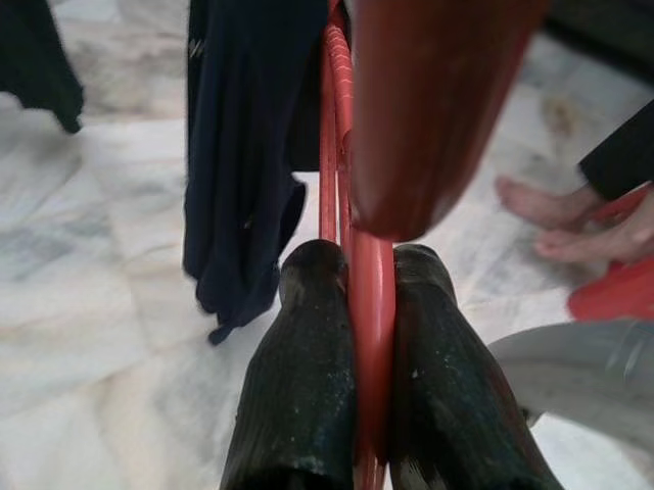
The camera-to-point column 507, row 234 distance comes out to 0.969 meters.
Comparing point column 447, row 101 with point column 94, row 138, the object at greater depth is point column 94, row 138.
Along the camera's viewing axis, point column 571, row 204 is 0.923 meters out.
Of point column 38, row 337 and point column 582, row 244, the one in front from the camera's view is point column 38, row 337.
